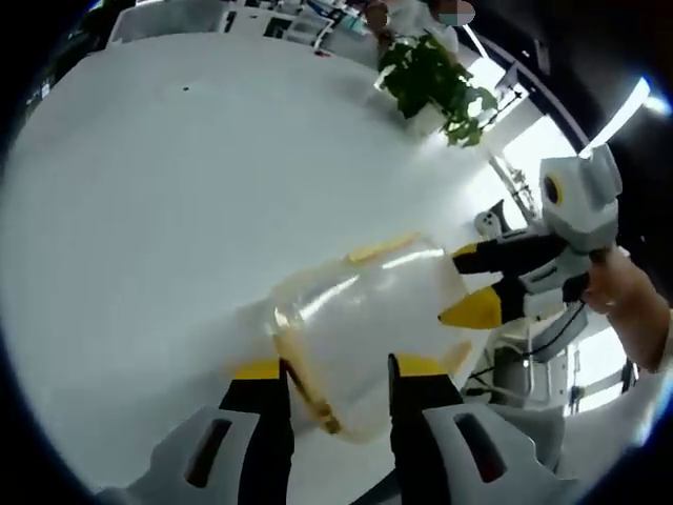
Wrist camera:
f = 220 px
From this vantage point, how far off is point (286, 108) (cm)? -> Looks like 30.6 cm.
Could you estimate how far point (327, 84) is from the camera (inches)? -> Its depth is about 17.5 in.
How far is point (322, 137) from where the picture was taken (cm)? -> About 31.3 cm from the camera.
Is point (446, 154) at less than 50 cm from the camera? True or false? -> false
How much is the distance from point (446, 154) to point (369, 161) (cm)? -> Just about 46.7 cm.
